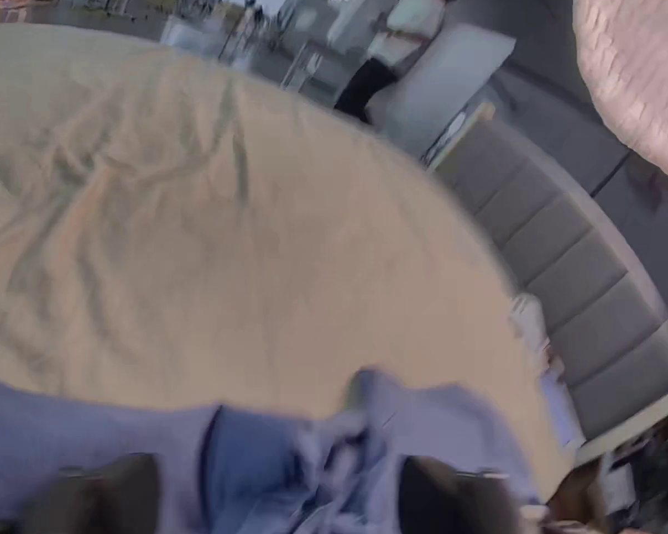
the spot at 46,313 camera distance: 12.0 cm
3D dist the spot at 97,156 to the spot at 57,141: 4.8 cm
true distance the spot at 46,313 to the spot at 443,263: 56.1 cm
distance the spot at 382,115 to the spot at 489,74: 153.0 cm
the spot at 382,115/the spot at 489,74 closer to camera: the spot at 489,74
the spot at 443,263 camera depth: 55.6 cm
